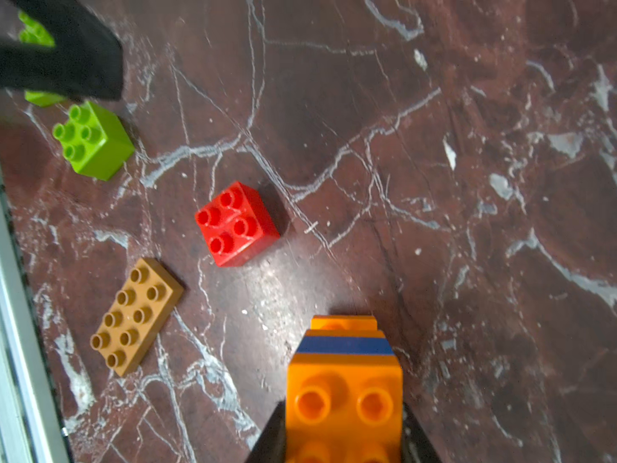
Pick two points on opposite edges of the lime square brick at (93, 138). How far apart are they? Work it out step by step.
Real size ≈ 4.0 cm
Endpoints: (70, 163), (116, 116)
Apparent size = √((116 - 70)² + (163 - 116)²) = 66 px
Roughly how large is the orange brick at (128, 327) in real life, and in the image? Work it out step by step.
Real size ≈ 6.5 cm
Endpoints: (107, 363), (164, 269)
Apparent size = √((164 - 107)² + (363 - 269)²) = 110 px
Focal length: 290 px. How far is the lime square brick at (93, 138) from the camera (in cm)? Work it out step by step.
Distance = focal length × real size / apparent size = 290 × 4.0 / 66 = 17.6 cm
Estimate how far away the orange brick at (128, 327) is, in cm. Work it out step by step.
Distance = focal length × real size / apparent size = 290 × 6.5 / 110 = 17.1 cm
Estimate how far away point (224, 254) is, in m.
0.150
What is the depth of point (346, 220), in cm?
15.5
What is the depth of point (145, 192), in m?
0.191
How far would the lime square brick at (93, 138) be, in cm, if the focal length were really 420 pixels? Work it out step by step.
Distance = focal length × real size / apparent size = 420 × 4.0 / 66 = 25.5 cm
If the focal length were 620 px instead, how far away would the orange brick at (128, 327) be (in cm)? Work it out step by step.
Distance = focal length × real size / apparent size = 620 × 6.5 / 110 = 36.6 cm
